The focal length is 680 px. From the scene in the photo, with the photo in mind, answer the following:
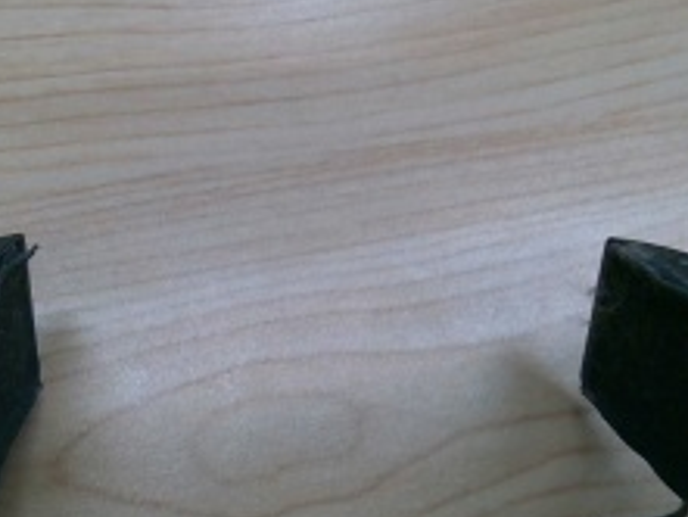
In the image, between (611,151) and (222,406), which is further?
(611,151)

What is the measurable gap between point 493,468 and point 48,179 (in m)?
0.108

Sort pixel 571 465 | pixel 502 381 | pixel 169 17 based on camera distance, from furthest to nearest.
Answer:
1. pixel 169 17
2. pixel 502 381
3. pixel 571 465

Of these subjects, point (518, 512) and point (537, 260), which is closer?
point (518, 512)

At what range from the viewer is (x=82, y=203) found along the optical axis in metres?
0.138

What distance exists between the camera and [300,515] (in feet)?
0.400

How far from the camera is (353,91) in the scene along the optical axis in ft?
0.521

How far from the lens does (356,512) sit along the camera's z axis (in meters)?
0.124

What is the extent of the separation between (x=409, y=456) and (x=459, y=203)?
0.055 meters

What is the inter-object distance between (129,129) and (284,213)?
0.040 metres

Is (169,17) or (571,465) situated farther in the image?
(169,17)

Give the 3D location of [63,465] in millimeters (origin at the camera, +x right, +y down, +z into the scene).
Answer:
(-47, 35, 108)

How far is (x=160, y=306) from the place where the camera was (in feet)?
0.435

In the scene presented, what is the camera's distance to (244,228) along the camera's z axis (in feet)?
0.465

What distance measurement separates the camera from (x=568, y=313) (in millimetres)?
146

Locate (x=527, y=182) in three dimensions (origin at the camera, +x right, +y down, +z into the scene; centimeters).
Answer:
(3.9, -1.7, 15.6)

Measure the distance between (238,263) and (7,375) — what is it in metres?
0.061

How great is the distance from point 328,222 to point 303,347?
28mm

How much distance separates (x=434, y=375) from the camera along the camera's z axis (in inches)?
5.36

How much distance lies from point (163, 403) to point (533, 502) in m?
0.070

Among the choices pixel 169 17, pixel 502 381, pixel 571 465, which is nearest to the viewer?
pixel 571 465

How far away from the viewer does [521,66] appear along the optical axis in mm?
168

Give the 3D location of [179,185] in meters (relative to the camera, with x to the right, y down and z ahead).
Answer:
(-0.036, -0.016, 0.143)
